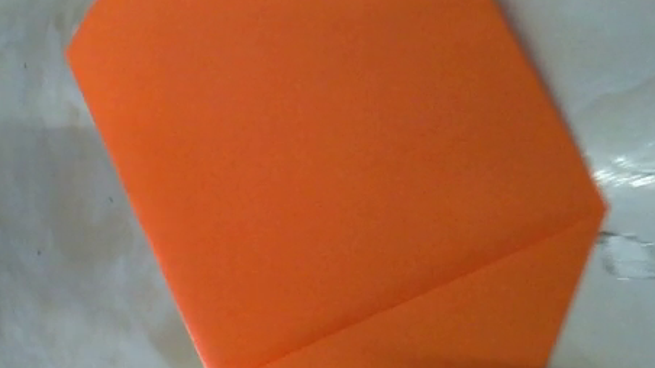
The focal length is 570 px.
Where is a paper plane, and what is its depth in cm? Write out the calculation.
Position in the image: (348, 173)
Endpoints: (158, 261), (559, 112)
Size in the image = √((559 - 158)² + (261 - 112)²) = 428 px
Physical size ≈ 9.4 cm
Depth = focal length × physical size / size in the image = 570 × 9.4 / 428 = 12.5 cm
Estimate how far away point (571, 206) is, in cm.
9.8
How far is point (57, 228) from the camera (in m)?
0.24
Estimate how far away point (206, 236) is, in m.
0.14
